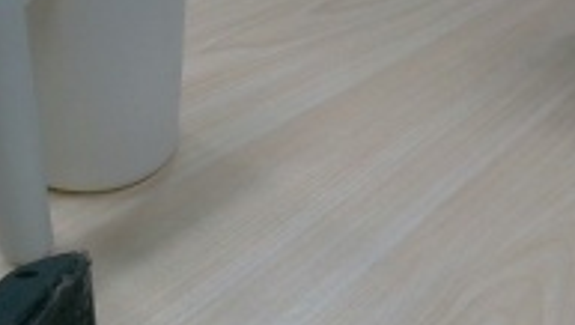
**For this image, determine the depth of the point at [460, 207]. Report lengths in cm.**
26.7

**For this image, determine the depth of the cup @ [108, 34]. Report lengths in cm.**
20.5

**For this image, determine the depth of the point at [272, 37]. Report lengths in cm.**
36.7

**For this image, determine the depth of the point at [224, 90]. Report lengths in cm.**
31.5

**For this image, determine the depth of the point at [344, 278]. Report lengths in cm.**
22.5

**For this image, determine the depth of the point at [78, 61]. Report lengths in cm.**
20.6

